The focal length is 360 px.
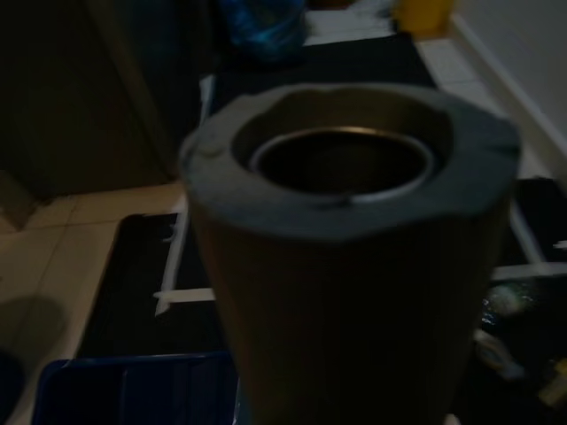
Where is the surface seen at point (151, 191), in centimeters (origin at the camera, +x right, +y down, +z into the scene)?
(-43.2, -6.0, 116.8)

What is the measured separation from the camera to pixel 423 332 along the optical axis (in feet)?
0.229

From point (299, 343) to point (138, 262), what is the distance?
3.321ft

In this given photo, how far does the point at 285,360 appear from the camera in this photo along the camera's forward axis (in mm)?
67

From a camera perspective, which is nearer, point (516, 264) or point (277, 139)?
point (277, 139)

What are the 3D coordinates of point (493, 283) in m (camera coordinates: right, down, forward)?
(0.492, 0.174, 0.851)

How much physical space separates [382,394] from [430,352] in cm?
1.3

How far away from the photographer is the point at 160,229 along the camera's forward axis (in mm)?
1052

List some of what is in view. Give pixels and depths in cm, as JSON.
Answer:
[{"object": "stick", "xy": [341, 239], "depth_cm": 5.0}]

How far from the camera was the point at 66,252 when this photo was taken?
1037 mm

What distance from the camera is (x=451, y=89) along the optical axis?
137.8cm

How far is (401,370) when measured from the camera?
0.346ft

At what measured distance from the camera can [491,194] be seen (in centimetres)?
5.2

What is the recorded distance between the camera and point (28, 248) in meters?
1.060

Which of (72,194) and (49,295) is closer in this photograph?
(49,295)

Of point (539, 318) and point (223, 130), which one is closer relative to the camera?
point (223, 130)

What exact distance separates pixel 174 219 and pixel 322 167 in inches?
41.25
